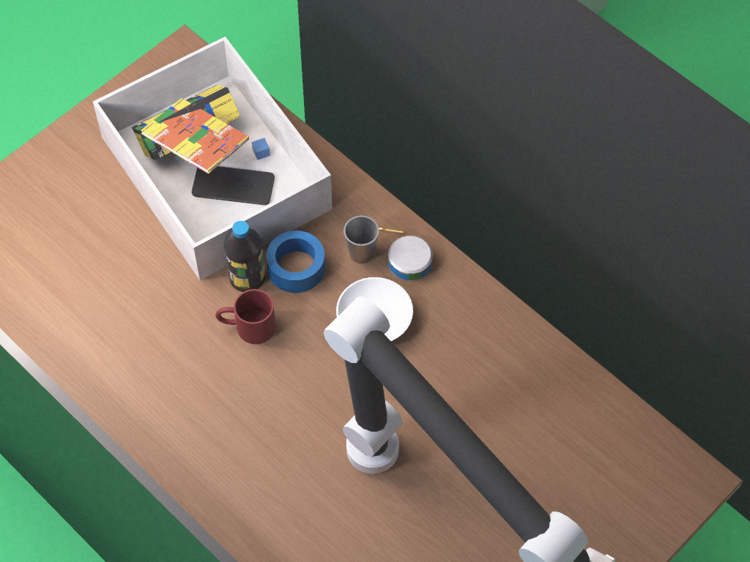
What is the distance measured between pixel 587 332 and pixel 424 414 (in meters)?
1.30

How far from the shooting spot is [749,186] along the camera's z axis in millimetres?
2773

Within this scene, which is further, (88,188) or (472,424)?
(88,188)

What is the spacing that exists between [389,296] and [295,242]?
0.21 m

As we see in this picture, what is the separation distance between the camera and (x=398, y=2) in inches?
128.53

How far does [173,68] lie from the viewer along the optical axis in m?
3.10

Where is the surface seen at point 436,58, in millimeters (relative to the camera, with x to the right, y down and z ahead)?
(131, -474, 3298)

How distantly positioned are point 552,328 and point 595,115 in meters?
0.42

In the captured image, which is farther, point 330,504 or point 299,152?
point 299,152

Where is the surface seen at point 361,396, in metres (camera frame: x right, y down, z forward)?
(-0.022, 0.192, 2.575)

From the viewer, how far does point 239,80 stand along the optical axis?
10.404ft

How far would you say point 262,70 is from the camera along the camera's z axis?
4285 millimetres

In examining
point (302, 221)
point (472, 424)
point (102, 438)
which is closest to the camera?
point (102, 438)

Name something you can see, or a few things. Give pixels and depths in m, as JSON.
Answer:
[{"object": "can", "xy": [410, 257], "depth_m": 2.965}, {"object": "bottle", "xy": [244, 257], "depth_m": 2.858}]

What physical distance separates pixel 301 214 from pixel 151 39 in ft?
4.97

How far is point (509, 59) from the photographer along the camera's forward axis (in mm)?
3089

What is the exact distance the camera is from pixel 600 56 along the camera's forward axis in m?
2.85

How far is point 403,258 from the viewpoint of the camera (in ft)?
9.72
